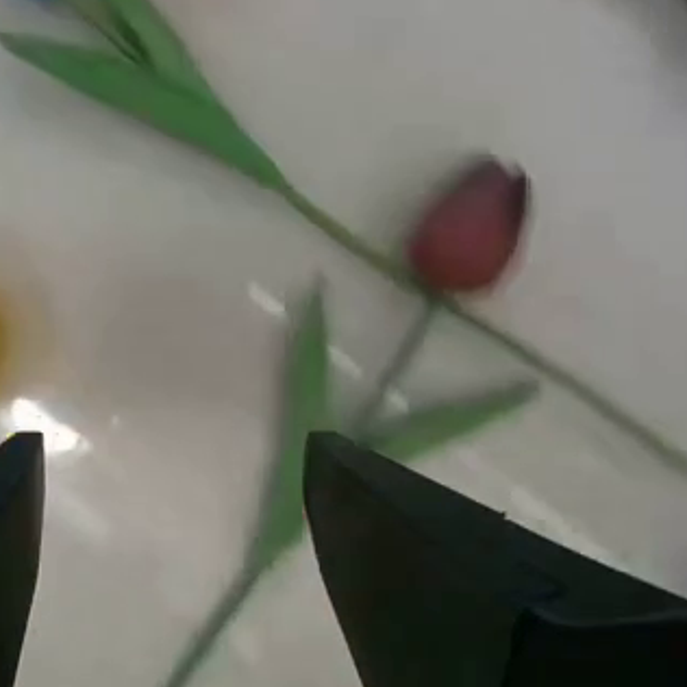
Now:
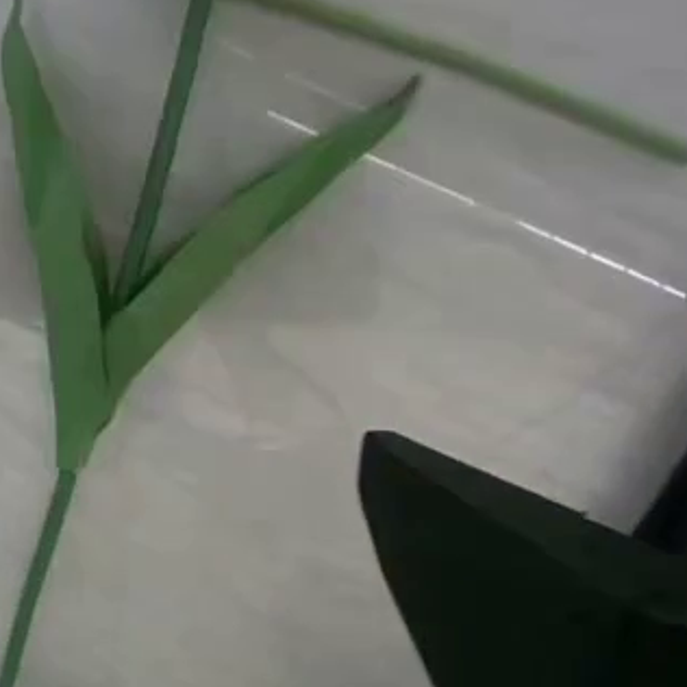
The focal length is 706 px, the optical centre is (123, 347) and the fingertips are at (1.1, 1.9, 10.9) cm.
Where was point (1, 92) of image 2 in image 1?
[294, 331]
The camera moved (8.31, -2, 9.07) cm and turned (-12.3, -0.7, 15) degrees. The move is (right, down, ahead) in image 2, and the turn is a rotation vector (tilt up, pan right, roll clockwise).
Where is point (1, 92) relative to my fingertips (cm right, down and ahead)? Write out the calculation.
In image 1: (294, 331)
Lens distortion: small
Without the rotation = (294, 331) rotated by (12.3, 0.7, -15) degrees = (279, 130)
Disparity in x = 279 − 1 = 278 px
Pixels from centre = 279 − 123 = 156 px
Depth = (focal length × move right − pixels from centre × move ahead) ÷ disparity = (706 × 8.31 − 156 × 9.07) ÷ 278 = (5866.86 − 1414.92) ÷ 278 = 4451.94 ÷ 278 = 16.0 cm
Right of the camera = (x − centre x) × depth ÷ focal length = (1 − 123) × 16.0 ÷ 706 = -2.8 cm
Down from the camera = (y − centre y) × depth ÷ focal length = (92 − 347) × 16.0 ÷ 706 = -5.8 cm
Offset = (right, down, depth) − fingertips = (-2.8, -5.8, 16.0) − (1.1, 1.9, 10.9) = (-3.9, -7.7, 5.1) cm
If I closed now, would that point be between the fingertips? no
